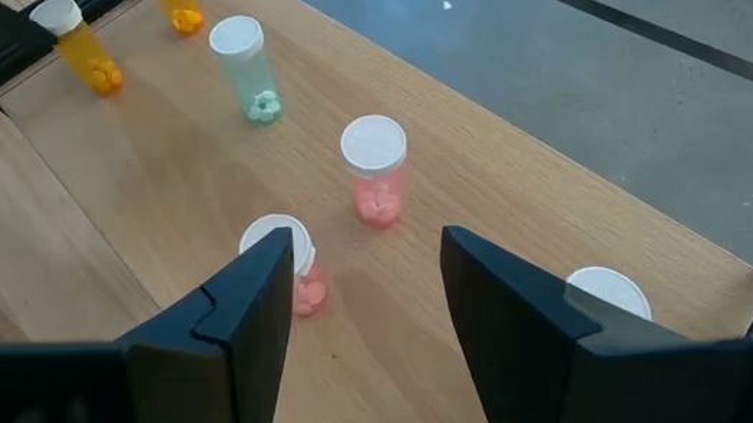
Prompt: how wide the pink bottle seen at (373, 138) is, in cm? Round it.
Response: 2

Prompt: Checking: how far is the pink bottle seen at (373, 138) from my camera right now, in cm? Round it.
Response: 19

